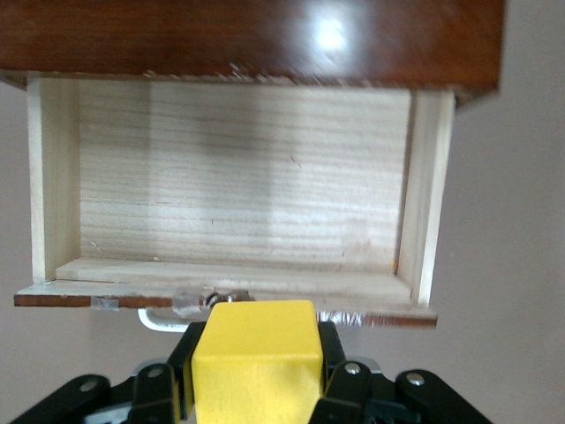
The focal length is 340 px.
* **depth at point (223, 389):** 5 in
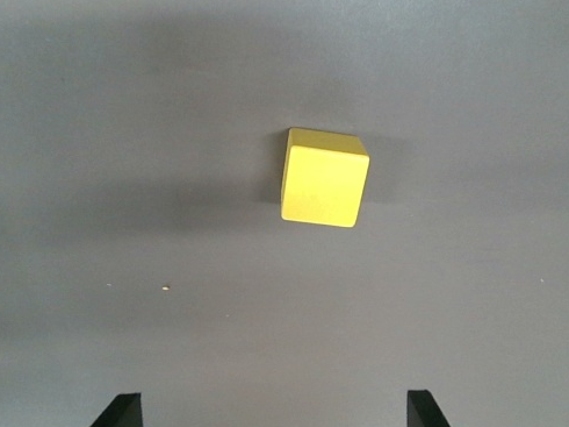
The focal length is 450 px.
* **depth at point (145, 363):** 16 in
